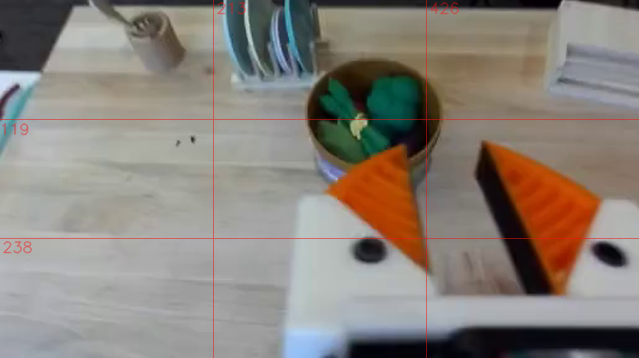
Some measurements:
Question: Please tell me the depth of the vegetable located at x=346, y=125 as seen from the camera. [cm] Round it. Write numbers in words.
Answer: forty-nine centimetres

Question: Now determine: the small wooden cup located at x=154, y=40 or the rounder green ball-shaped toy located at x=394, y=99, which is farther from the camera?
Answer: the small wooden cup

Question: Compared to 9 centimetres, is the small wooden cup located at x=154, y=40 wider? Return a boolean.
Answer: false

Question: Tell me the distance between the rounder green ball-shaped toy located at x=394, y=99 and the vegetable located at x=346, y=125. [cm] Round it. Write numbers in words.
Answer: six centimetres

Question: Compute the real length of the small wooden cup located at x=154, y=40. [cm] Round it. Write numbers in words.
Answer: eight centimetres

